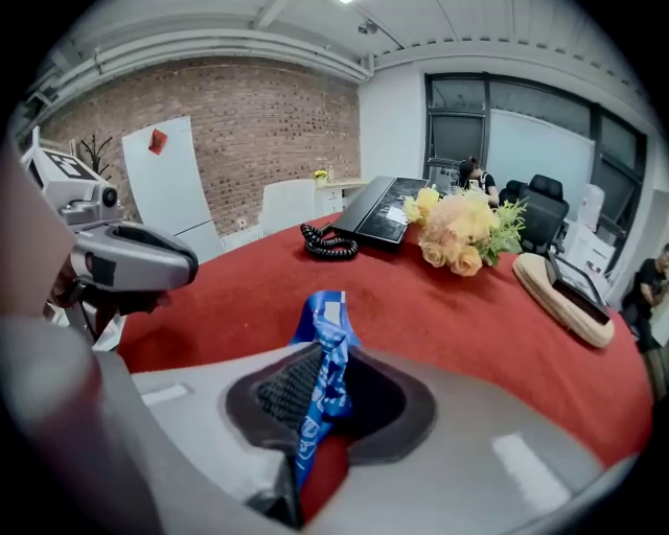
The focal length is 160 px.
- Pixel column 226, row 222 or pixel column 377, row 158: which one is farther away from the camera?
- The farther one is pixel column 377, row 158.
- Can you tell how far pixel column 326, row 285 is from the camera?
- Its depth is about 0.18 metres.
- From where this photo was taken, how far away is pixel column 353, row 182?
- The camera is 2.12 metres from pixel column 353, row 182.
